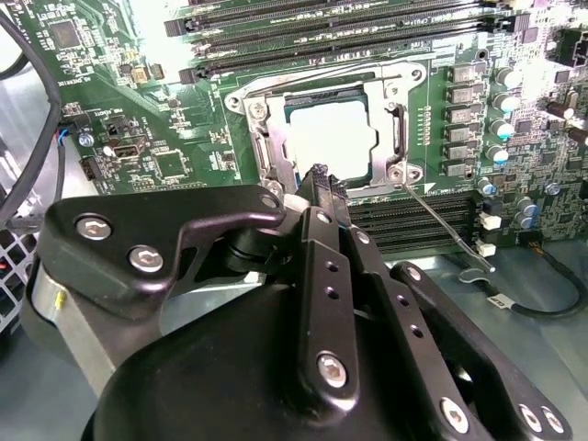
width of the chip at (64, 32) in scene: 0.5 in.
